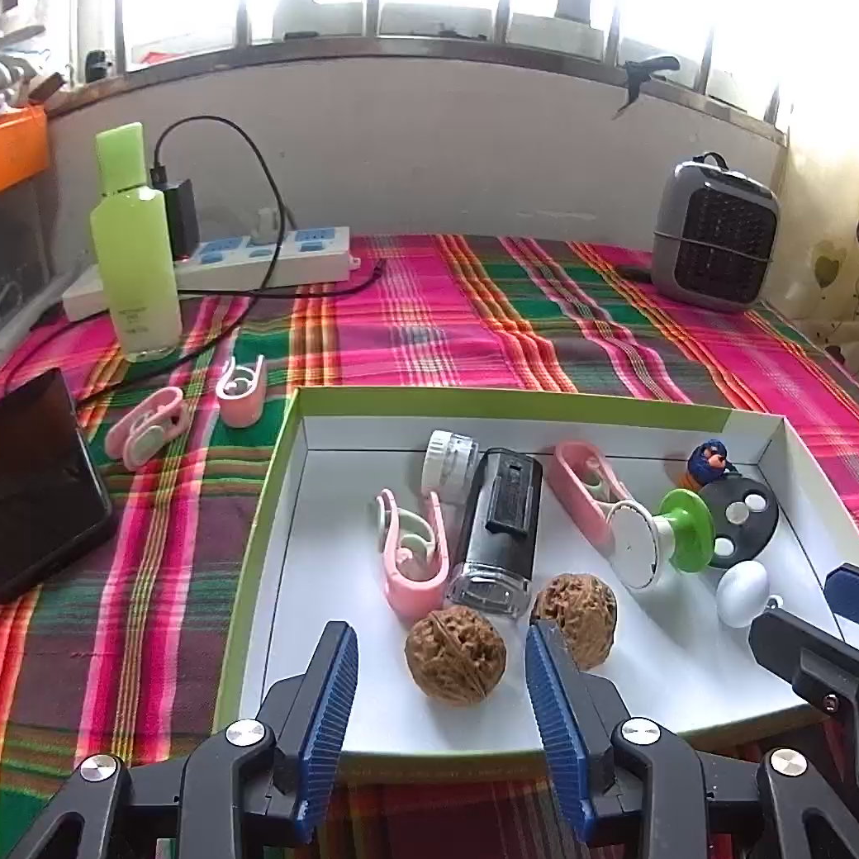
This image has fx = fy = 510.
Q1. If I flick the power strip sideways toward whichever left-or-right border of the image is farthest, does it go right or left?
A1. right

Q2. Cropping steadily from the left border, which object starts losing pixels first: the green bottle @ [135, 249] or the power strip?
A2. the green bottle

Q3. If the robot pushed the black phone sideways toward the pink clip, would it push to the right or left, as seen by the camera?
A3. right

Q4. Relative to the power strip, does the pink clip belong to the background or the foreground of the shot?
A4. the foreground

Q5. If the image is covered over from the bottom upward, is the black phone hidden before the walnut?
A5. no

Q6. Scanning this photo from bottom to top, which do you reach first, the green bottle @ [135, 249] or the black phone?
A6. the black phone

